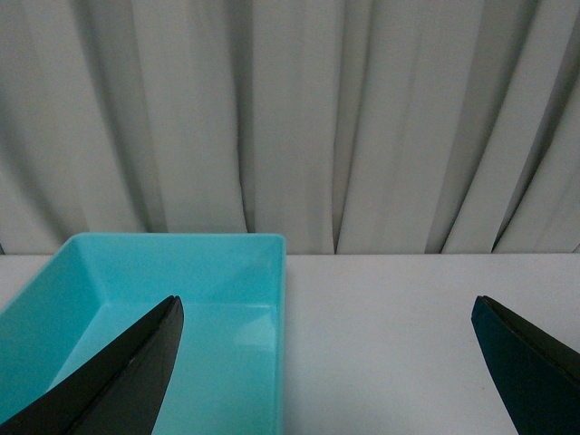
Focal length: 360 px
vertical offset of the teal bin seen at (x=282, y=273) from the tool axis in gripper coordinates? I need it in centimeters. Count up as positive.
-14.6

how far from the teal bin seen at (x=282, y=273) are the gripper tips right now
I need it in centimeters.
24.7

